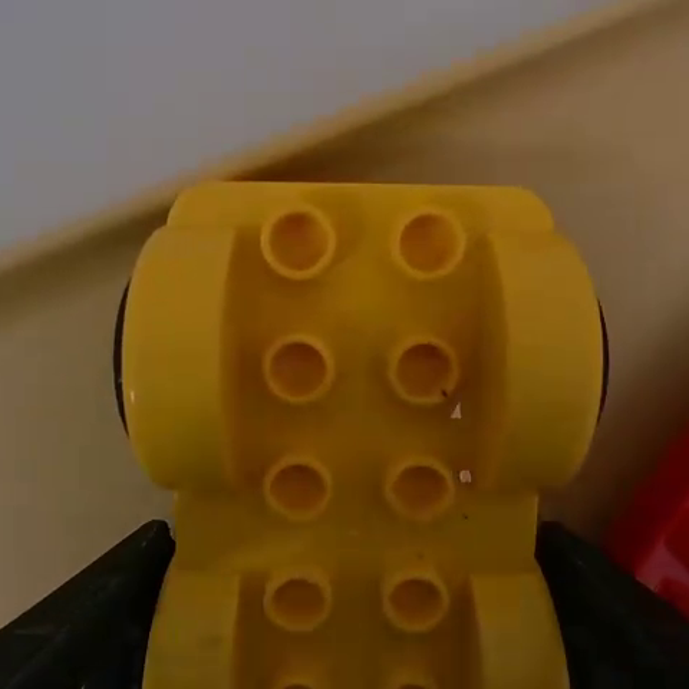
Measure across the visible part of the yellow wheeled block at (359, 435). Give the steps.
Actual size ≈ 5.7 cm
Edges: (128, 435), (592, 435)
Size in pixels = 592 - 128 = 464 px
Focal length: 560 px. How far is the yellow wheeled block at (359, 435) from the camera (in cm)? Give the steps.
Distance from the camera = focal length * actual size / size in pixels = 560 * 5.7 / 464 = 6.9 cm
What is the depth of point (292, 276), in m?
0.070
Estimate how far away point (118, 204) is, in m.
0.093
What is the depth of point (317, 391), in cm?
7.2
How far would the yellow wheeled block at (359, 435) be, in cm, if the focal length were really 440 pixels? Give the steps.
Distance from the camera = focal length * actual size / size in pixels = 440 * 5.7 / 464 = 5.4 cm
